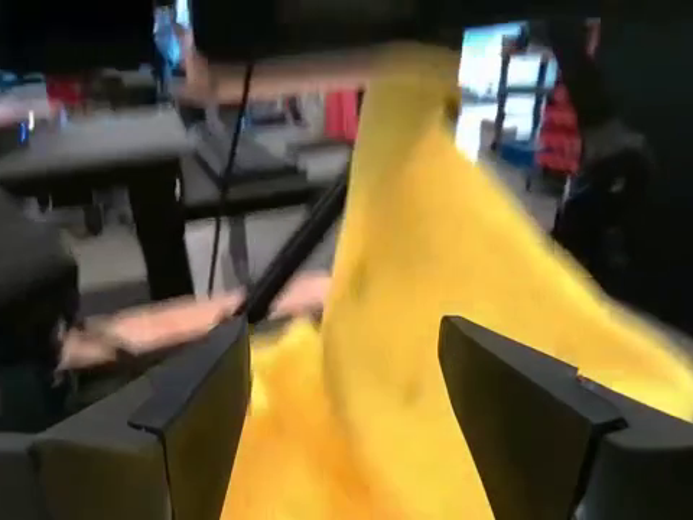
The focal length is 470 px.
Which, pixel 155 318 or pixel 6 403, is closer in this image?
pixel 6 403

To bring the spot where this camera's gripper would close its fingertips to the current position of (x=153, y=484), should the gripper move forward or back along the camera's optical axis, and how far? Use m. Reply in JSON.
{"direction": "back", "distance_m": 0.058}

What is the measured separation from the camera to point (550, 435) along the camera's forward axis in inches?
2.76

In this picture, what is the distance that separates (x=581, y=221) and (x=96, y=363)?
0.54 metres

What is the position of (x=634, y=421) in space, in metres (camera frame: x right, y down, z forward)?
(0.038, 0.021, 0.064)

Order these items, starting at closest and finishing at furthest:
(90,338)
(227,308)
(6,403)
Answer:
(6,403)
(90,338)
(227,308)

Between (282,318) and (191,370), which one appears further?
(282,318)

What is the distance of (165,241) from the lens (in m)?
0.76

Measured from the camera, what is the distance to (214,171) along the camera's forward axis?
77.9cm

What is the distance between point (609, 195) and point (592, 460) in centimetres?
55.6

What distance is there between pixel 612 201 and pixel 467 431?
537mm

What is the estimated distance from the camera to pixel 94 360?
390mm

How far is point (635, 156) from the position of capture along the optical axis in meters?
0.53

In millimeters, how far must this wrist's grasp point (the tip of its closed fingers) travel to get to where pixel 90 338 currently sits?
395

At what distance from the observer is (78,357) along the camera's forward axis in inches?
15.50

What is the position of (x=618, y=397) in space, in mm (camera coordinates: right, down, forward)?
(39, 20, 71)

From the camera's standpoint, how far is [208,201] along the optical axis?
0.75 m

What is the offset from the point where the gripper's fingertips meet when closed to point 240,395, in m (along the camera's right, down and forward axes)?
(-0.021, 0.007, -0.019)

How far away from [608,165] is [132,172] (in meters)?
0.64

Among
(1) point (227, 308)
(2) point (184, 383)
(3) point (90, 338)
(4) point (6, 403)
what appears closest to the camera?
(2) point (184, 383)

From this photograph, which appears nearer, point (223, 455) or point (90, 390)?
point (223, 455)

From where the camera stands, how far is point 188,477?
0.06 meters

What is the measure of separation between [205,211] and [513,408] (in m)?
0.73

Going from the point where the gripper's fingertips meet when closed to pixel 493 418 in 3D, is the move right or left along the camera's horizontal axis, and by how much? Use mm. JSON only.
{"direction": "right", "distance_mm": 26}

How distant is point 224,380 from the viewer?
8.0 cm

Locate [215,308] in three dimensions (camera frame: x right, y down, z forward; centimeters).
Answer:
(-14.2, 5.2, 49.3)

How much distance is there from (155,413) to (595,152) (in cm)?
56.6
